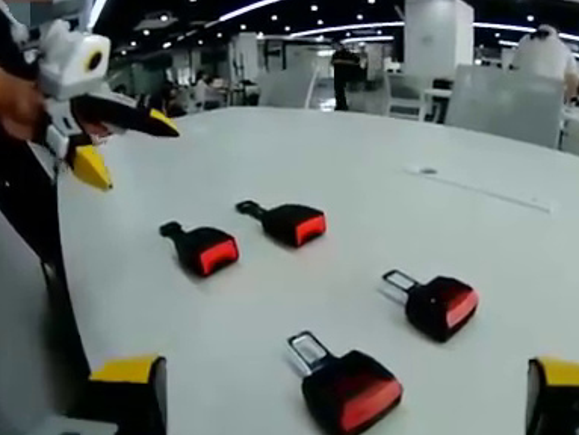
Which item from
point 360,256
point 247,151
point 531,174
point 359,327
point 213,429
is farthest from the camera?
point 247,151

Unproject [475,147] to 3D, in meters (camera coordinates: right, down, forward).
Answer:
(0.504, -0.198, 0.752)

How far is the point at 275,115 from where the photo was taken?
4.605ft

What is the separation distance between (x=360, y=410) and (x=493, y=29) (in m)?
7.440

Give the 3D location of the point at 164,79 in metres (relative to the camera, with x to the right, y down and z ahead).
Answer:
(-2.824, -2.982, 6.135)

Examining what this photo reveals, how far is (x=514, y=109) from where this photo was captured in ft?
2.843

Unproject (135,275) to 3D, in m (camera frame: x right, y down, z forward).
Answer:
(-0.178, 0.065, 0.331)

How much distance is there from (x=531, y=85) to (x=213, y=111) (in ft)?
5.443

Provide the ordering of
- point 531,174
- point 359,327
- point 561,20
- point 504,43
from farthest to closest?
1. point 504,43
2. point 561,20
3. point 531,174
4. point 359,327

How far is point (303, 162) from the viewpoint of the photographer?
0.675 meters

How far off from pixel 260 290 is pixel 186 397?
0.129 meters

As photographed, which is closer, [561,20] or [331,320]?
[331,320]

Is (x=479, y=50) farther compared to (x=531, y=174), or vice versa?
(x=479, y=50)

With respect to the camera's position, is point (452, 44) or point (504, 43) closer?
point (452, 44)

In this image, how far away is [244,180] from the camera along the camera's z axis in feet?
1.949

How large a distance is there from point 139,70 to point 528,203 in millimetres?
7436

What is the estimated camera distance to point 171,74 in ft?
20.255

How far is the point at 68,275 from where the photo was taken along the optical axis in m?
0.337

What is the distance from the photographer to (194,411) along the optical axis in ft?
0.590

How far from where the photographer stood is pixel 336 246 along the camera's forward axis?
0.357 meters

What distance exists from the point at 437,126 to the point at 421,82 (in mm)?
2537

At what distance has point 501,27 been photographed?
4.571m

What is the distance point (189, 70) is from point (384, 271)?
23.666 ft
